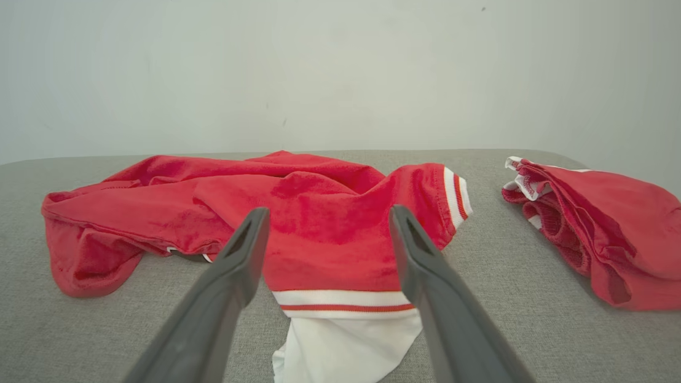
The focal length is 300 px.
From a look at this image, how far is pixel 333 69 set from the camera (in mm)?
605

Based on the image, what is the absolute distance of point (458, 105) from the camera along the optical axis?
625 millimetres

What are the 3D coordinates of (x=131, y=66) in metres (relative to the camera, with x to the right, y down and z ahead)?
(-0.432, -0.258, 0.616)

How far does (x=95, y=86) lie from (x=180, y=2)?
27.2cm

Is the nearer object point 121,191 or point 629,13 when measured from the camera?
point 121,191

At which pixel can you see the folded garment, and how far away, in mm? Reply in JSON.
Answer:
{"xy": [616, 233], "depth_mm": 208}

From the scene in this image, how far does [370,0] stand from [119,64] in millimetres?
521

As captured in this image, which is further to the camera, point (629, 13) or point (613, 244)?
point (629, 13)

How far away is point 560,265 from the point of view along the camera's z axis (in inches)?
9.62

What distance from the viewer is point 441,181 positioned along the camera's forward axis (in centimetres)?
20.8

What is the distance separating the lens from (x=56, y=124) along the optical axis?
67.6 cm

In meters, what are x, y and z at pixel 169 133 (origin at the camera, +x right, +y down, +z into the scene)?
(-0.385, -0.132, 0.676)

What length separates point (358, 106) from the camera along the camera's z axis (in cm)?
63.4

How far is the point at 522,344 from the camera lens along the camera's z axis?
18.9 centimetres

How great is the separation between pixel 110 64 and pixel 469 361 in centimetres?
80.7

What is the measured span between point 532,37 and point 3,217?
849 mm

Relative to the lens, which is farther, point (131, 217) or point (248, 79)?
point (248, 79)

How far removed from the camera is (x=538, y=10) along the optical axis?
54.6 centimetres
